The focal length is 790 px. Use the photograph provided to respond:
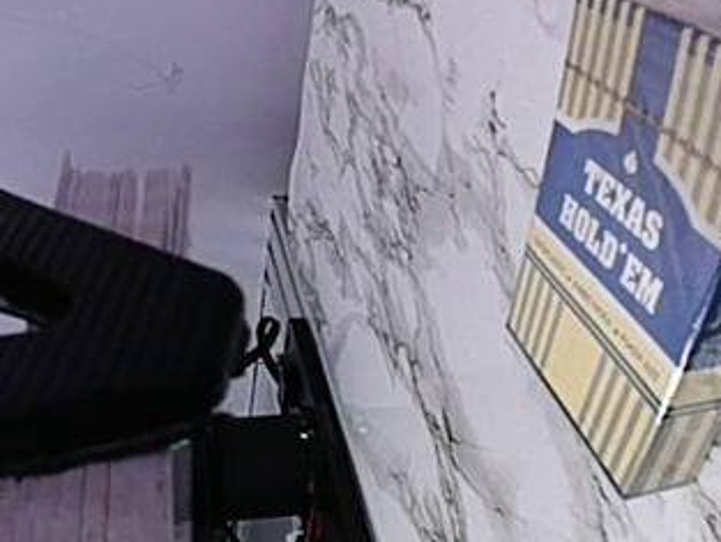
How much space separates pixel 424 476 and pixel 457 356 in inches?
2.44

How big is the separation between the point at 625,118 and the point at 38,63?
444 mm

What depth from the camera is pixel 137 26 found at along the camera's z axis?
0.49m

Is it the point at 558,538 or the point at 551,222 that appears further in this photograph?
the point at 558,538

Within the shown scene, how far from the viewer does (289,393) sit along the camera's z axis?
0.51 m

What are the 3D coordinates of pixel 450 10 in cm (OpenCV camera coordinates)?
(3.4, -9.3, 27.7)

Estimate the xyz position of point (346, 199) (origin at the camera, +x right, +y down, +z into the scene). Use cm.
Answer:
(-0.7, -3.8, 42.0)

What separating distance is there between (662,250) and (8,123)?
1.593 feet

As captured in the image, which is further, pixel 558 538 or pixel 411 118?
pixel 411 118

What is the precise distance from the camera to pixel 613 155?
0.517 ft

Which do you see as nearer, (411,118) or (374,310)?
(411,118)

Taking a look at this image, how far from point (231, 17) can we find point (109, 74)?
0.09 metres

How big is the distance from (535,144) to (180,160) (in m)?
0.39

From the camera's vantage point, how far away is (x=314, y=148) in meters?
0.48

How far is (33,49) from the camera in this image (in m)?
0.48

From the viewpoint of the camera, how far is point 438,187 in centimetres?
29.7

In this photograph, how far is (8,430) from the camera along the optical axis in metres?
0.07

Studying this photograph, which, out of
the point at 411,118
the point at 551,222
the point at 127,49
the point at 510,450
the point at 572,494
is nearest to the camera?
the point at 551,222

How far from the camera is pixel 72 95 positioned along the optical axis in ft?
1.67

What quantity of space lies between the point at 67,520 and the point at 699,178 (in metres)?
0.12

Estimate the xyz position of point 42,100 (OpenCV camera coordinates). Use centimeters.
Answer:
(-21.7, -11.7, 50.6)

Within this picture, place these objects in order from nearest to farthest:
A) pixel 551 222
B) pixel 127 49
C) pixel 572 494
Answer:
1. pixel 551 222
2. pixel 572 494
3. pixel 127 49

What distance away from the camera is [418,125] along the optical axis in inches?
12.49
